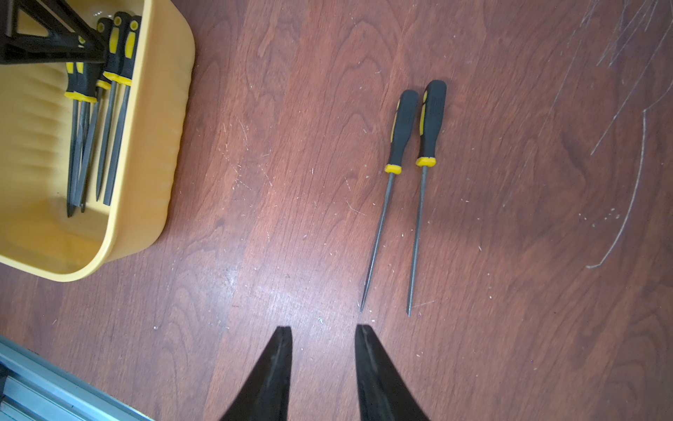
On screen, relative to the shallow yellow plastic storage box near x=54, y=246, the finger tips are lower.
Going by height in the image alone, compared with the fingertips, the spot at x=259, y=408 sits lower.
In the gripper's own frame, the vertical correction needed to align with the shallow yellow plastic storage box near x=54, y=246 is 3.9cm down.
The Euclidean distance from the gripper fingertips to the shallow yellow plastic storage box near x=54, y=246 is 27.9cm.
